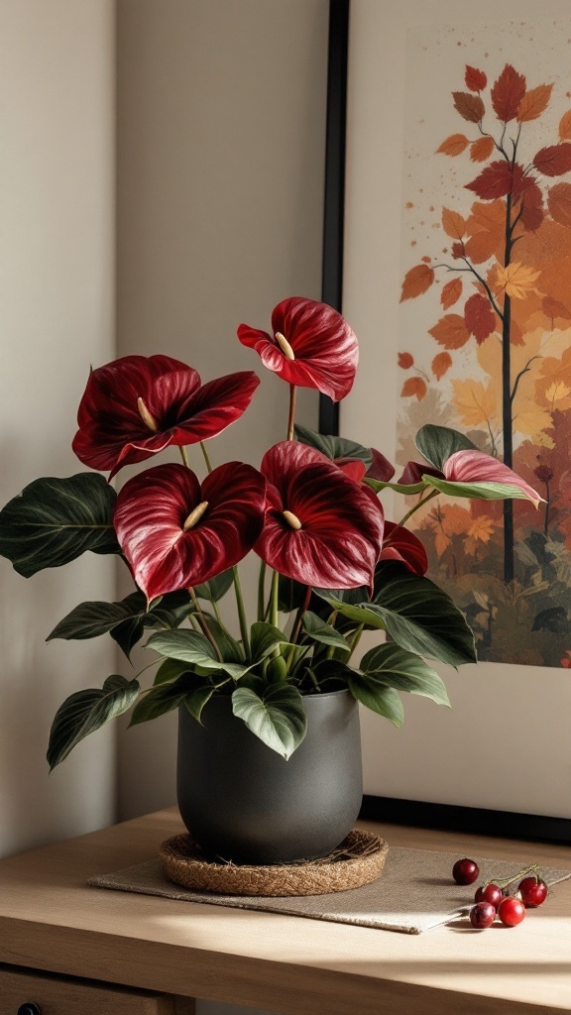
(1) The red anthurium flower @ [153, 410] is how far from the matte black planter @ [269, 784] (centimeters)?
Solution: approx. 31.5 centimeters
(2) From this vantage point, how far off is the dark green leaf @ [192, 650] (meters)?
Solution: approx. 1.390 meters
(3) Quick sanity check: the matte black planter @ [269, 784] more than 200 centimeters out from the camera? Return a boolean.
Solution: false
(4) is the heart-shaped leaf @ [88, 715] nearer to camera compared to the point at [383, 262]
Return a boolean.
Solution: true
